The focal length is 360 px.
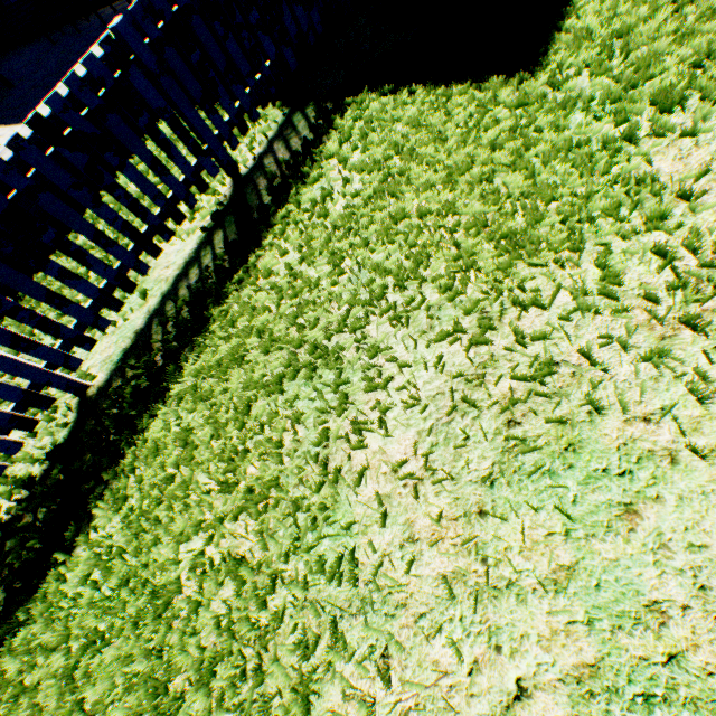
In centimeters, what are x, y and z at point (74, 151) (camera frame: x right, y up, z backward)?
(-216, 158, -273)

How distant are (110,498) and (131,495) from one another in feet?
0.83

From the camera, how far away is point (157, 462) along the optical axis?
257 cm

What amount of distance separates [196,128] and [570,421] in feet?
12.9

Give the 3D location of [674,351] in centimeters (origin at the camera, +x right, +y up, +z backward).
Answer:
(148, 3, -168)

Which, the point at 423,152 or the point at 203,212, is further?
the point at 203,212

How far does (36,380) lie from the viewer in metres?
2.96

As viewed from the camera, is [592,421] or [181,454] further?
[181,454]

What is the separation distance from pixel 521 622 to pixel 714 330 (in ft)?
5.15

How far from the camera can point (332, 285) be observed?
8.71 ft

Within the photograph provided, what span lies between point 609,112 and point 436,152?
111 centimetres

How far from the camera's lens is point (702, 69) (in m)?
2.20

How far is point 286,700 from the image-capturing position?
1.70 m

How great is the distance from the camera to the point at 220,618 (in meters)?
1.98

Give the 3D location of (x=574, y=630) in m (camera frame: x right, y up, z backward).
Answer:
(0.86, -1.08, -1.42)

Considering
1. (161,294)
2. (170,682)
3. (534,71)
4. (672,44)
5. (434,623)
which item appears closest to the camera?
(434,623)

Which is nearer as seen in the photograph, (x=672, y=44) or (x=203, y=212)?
(x=672, y=44)

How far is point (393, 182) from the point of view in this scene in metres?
2.77

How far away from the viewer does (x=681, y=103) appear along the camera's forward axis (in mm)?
2143

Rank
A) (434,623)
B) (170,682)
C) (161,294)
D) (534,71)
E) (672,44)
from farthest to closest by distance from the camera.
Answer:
(161,294) → (534,71) → (672,44) → (170,682) → (434,623)

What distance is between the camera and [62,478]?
2.95m

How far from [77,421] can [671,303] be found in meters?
4.35

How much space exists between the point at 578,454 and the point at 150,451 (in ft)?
8.90
